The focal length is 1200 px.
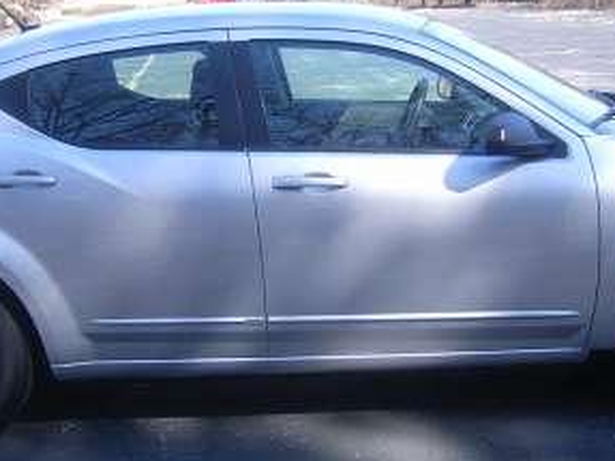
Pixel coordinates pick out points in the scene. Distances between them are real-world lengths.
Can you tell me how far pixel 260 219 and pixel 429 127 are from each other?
74 cm

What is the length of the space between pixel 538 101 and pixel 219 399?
181 centimetres

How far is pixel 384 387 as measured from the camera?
510cm

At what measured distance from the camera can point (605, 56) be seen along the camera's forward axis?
24085 millimetres

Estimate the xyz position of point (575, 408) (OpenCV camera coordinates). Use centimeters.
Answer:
(107, 71, 478)

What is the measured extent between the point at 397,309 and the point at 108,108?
1.36 meters

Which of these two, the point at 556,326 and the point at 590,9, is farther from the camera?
the point at 590,9

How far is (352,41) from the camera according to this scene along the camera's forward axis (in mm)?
4639

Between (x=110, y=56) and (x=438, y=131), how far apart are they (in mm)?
1307

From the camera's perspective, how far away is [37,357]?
4.82 m

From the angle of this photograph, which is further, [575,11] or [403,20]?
[575,11]

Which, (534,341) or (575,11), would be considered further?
(575,11)

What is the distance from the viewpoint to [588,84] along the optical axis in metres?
17.8

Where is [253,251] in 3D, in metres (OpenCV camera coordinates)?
(-0.20, 0.08, 4.45)

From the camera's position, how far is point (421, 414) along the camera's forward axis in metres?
4.79

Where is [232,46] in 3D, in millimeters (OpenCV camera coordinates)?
(-291, -715, 4634)

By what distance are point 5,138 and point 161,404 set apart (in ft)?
4.32

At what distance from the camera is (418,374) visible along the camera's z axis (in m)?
5.23

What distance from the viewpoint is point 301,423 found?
4.76m

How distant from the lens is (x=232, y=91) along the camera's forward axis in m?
4.56

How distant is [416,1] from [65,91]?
205 ft
